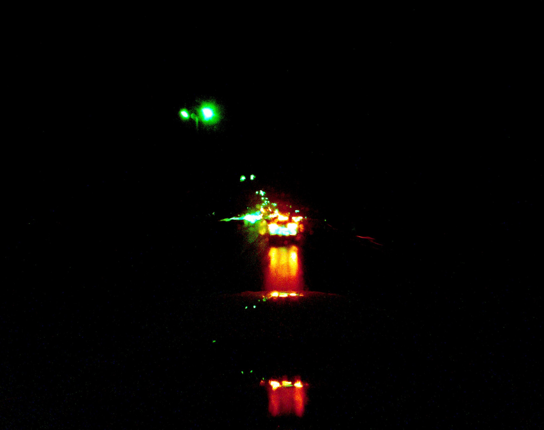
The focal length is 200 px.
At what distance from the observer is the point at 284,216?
39.1 ft

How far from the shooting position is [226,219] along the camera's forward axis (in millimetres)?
26205

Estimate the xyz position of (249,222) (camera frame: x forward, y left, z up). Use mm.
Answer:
(40616, 5345, -1705)

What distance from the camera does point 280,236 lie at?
38.0ft

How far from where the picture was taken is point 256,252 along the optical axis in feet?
27.8

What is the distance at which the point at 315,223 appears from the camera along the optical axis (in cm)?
3095

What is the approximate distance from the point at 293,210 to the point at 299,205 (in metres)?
2.85

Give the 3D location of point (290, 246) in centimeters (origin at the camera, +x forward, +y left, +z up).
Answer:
(1148, -81, -181)

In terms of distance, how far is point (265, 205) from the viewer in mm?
77382

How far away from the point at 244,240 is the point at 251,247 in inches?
112

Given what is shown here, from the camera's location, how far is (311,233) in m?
16.2

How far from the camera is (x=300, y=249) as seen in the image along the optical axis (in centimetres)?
906

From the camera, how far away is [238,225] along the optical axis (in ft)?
100

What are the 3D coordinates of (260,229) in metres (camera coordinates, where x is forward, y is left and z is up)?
(77.08, 5.73, -5.71)
